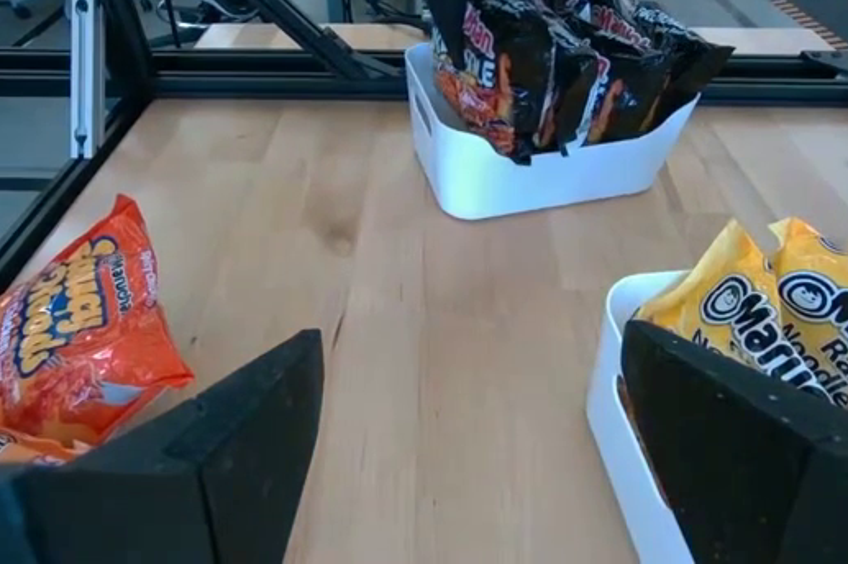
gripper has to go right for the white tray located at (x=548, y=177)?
Yes.
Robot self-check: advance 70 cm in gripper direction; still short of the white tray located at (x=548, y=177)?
No.
